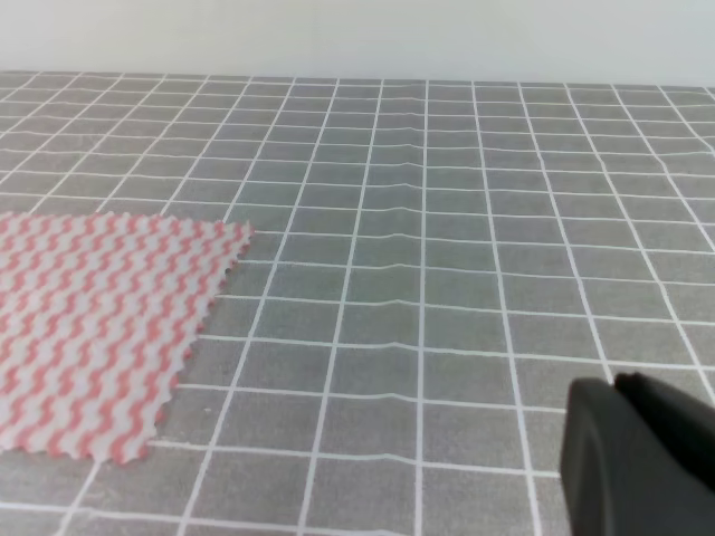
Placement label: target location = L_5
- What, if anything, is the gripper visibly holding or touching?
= The gripper is not visibly holding or touching anything.
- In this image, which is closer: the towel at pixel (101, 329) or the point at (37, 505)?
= point at (37, 505)
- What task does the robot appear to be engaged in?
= The robot appears to be preparing to handle a red and white patterned cloth, although the exact task is not clear.
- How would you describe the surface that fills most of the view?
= Grey surface with white grid lines
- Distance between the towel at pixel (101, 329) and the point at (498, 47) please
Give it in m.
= 0.522
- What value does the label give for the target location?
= L_5
